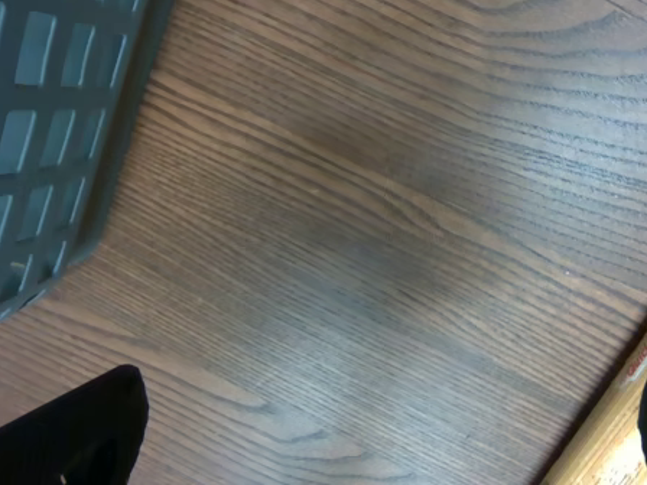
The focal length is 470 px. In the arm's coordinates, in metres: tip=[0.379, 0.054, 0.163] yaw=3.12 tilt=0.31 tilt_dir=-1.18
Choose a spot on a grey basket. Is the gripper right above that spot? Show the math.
Grey basket: pixel (42, 32)
Spot straight below the gripper: (424, 234)
Gap right in the picture: about -0.133 m
Gap up in the picture: about 0.087 m
Picture right, in the arm's axes = (cos(yaw), sin(yaw)) = (cos(3.12), sin(3.12)) = (-1.000, 0.022)
Picture up, in the arm's axes = (-sin(yaw), cos(yaw)) = (-0.022, -1.000)
Move = gap right * picture right + gap up * picture up = -0.133 * (-1.000, 0.022) + 0.087 * (-0.022, -1.000) = (0.131, -0.090) m
New position = tip + move = (0.379, 0.054) + (0.131, -0.090) = (0.510, -0.036) m
Length of the move = sqrt(0.131^2 + (-0.090)^2) = 0.159 m
Lined up (within 0.02 m)? 0.159 >= 0.02, so no
